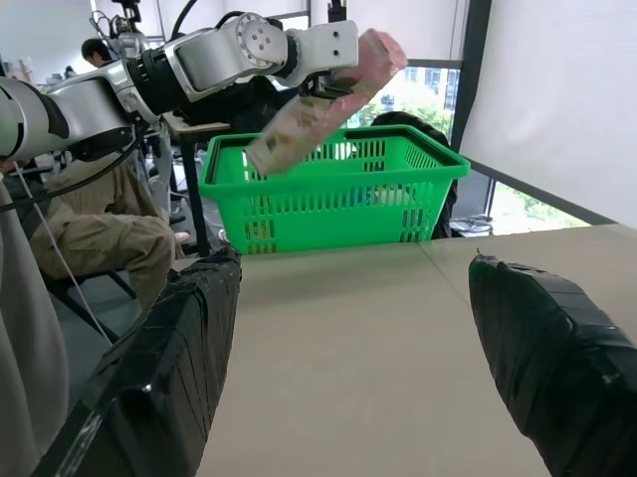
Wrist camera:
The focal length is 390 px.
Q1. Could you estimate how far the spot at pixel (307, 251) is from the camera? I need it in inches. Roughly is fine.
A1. 24

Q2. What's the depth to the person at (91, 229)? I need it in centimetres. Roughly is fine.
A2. 106

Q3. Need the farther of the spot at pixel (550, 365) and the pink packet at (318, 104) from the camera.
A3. pink packet at (318, 104)

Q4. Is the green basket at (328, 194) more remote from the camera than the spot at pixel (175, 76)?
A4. Yes

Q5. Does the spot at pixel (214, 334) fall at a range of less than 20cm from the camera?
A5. Yes

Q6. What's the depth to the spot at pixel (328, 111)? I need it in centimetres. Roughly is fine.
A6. 49

